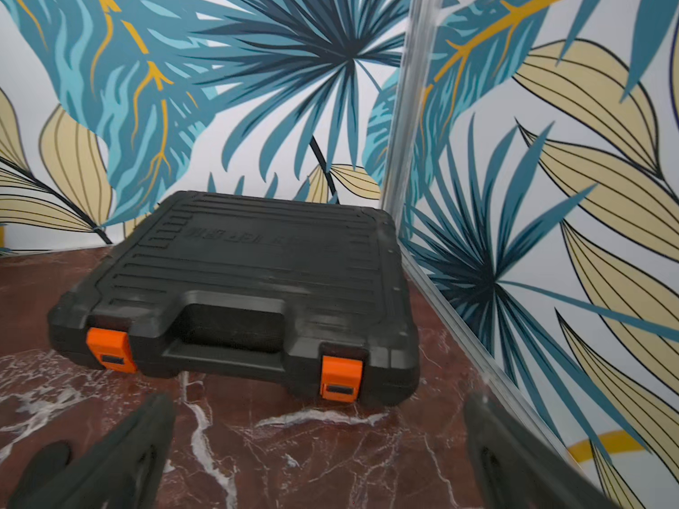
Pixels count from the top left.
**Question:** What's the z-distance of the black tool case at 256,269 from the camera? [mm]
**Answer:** I'd say 354 mm.

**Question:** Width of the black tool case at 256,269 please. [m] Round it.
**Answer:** Around 0.35 m, I'd say.

